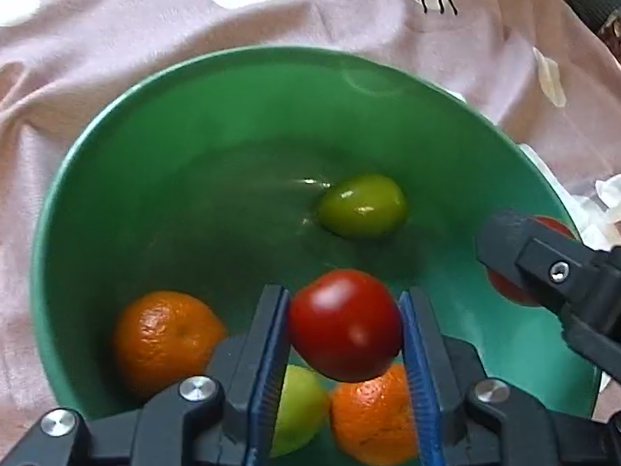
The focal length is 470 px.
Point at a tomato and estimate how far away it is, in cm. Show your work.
Position in the image: (347, 323)
Opposite edges: (314, 280), (380, 374)
Apparent size = sqrt((380 - 314)^2 + (374 - 280)^2) = 115 px
True size: about 2.8 cm
Depth = focal length * true size / apparent size = 470 * 2.8 / 115 = 11.4 cm
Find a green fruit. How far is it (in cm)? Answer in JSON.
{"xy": [299, 408], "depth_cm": 15.3}
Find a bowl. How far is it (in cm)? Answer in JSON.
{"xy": [106, 171], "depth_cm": 15.3}
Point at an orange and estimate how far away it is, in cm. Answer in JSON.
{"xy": [165, 342], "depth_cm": 14.3}
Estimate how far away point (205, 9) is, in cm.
31.6
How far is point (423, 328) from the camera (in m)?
0.099
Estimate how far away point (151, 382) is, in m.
0.138
